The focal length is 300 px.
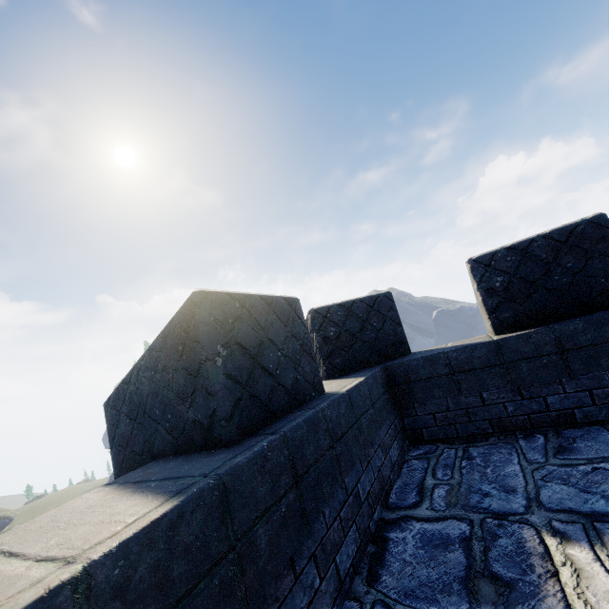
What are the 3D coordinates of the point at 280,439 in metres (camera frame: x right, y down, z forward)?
(-0.14, 0.76, 1.71)

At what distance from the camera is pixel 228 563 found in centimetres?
121

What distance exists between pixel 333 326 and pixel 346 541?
8.34 feet

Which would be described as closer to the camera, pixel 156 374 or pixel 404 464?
pixel 156 374

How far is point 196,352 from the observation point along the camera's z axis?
1.89 meters

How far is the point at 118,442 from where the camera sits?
2.25 metres

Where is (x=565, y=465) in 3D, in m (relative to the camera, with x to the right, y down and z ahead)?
(2.11, 1.30, 2.46)

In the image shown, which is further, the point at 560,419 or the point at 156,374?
the point at 560,419

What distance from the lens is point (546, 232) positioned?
3395 millimetres

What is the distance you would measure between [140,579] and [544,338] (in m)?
3.75

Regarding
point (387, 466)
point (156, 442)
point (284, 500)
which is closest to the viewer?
point (284, 500)

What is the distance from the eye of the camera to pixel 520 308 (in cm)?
348

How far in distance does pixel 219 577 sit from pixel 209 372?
962mm

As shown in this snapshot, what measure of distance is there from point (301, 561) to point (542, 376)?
9.87 feet

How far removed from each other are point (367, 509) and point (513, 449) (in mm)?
1677

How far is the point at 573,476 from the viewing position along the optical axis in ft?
7.56

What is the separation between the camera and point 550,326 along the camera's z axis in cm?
314

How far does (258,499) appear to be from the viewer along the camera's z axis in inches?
56.7

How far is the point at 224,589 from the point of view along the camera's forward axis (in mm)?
1156

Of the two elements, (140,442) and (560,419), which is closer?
(140,442)

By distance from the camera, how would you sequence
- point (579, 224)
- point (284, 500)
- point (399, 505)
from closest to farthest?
1. point (284, 500)
2. point (399, 505)
3. point (579, 224)

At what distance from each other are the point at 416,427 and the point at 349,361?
1133 millimetres

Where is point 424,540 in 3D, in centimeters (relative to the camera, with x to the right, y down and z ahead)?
(82, 160, 207)
